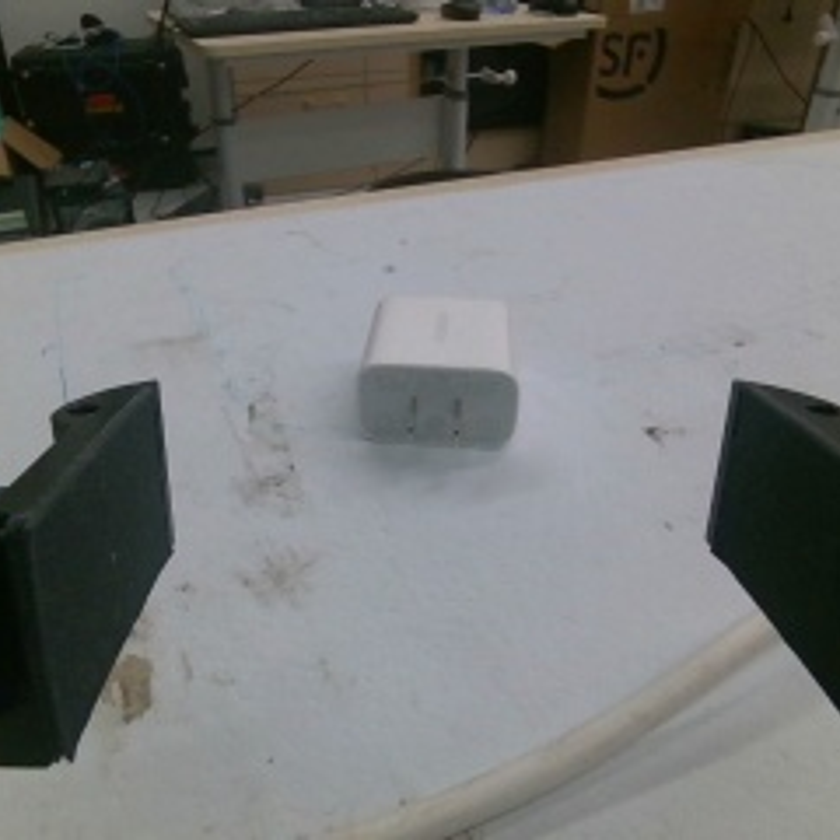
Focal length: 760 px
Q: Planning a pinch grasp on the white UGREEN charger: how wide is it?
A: Roughly 4.3 cm.
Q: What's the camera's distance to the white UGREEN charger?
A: 22.0 cm.
